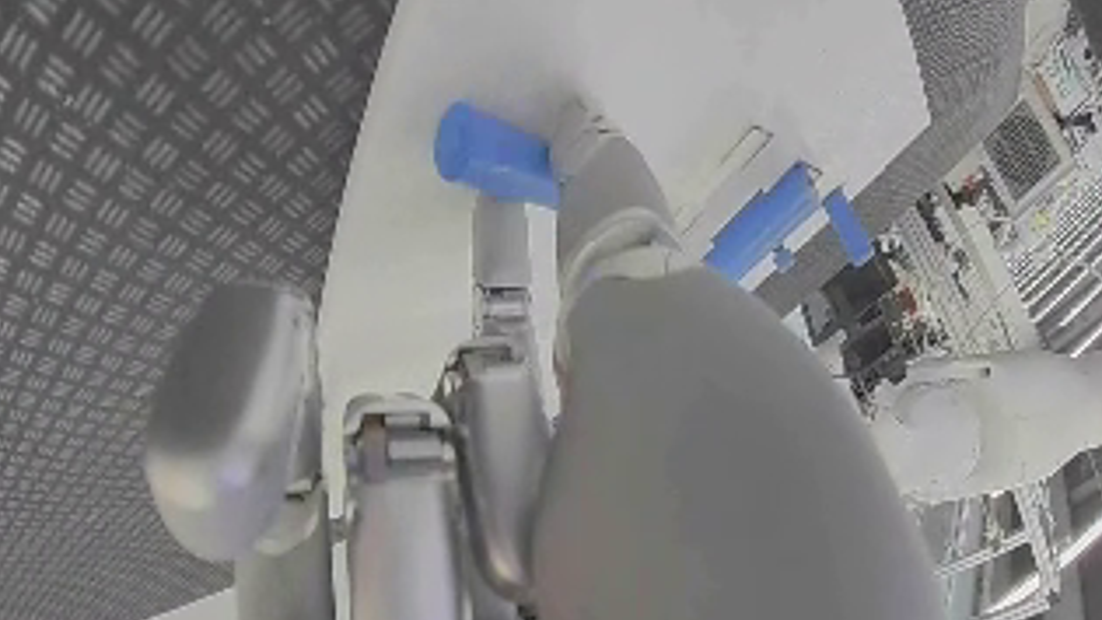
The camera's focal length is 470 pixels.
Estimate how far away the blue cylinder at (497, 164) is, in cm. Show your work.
Real span ≈ 1.4 cm
Opposite edges: (489, 190), (511, 128)
Span in pixels = √((511 − 489)² + (190 − 128)²) = 66 px
Distance from the camera = focal length × real span / span in pixels = 470 × 1.4 / 66 = 10.0 cm
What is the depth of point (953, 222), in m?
2.26
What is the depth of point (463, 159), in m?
0.10
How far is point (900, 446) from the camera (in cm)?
36.5
